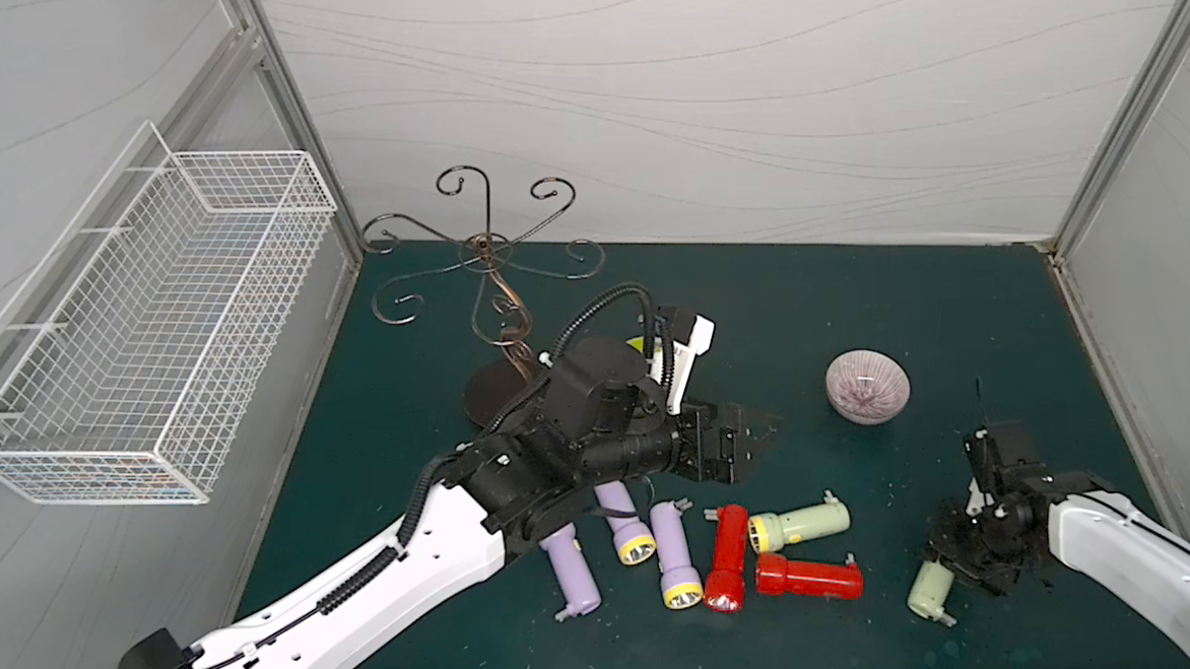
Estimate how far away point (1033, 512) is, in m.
0.65
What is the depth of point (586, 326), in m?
0.54
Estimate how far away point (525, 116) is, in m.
1.07
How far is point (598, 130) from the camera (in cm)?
109.4
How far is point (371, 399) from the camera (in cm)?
103.4
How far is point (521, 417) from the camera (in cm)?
57.8
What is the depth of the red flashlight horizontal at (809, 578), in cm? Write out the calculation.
Real size ≈ 11.6 cm
Edge pixels: (759, 570), (859, 585)
Size in pixels = √((859 - 759)² + (585 - 570)²) = 101 px
Focal length ≈ 740 px
Distance = focal length · real size / size in pixels = 740 · 11.6 / 101 = 85.0 cm
